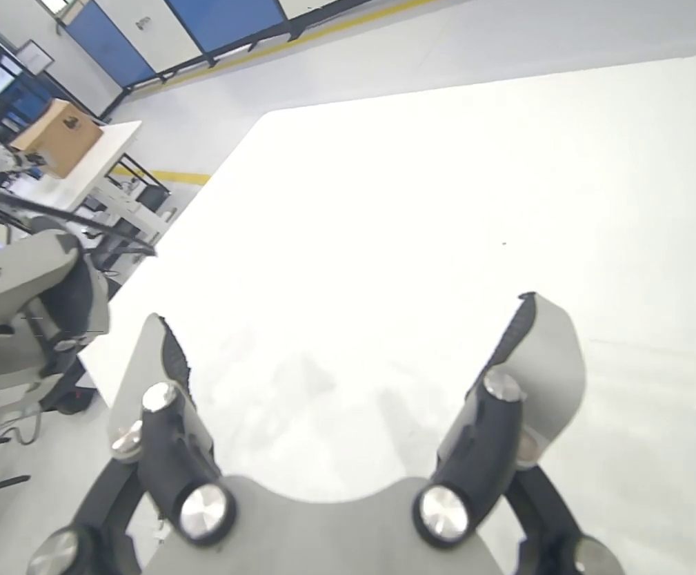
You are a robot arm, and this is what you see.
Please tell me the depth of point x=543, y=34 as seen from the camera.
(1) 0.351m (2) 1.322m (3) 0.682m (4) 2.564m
(2)
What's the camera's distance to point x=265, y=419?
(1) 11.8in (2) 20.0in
(1)
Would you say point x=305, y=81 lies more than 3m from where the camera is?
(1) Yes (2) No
(2)
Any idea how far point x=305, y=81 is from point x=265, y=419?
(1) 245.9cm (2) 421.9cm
(1)
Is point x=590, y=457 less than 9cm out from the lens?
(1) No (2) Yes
(1)
